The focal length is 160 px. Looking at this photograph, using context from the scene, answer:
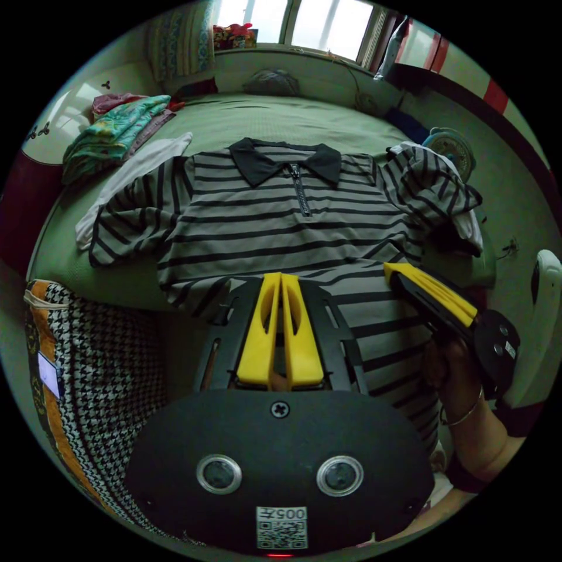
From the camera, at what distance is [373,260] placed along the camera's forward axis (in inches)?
8.82

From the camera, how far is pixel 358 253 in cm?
23.5

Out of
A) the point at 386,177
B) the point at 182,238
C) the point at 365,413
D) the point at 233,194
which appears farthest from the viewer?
the point at 386,177

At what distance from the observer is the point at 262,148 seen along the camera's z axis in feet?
0.95

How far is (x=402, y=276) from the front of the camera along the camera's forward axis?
135 millimetres

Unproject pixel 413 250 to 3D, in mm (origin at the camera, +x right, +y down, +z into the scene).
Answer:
(246, -66, 246)

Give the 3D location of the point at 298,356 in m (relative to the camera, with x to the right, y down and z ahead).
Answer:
(0.007, 0.032, 0.070)

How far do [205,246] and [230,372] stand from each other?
0.669 ft

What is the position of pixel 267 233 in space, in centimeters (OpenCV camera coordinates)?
(-2.2, -7.8, 23.7)

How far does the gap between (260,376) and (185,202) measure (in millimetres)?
293

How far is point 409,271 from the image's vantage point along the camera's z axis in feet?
0.46

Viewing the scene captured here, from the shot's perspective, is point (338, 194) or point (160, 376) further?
point (160, 376)

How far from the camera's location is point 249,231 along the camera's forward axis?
0.24 m

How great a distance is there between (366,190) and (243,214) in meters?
0.26

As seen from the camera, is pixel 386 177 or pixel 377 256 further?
pixel 386 177

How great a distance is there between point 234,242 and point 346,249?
168 mm

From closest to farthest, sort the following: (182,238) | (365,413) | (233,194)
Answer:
1. (365,413)
2. (182,238)
3. (233,194)

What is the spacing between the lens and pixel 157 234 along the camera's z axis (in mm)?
192

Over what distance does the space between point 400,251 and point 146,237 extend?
0.42 m

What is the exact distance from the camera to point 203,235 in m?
0.22

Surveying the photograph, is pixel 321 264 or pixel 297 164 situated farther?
pixel 297 164

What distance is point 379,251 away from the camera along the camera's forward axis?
8.92 inches

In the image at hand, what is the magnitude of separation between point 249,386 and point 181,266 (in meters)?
0.21
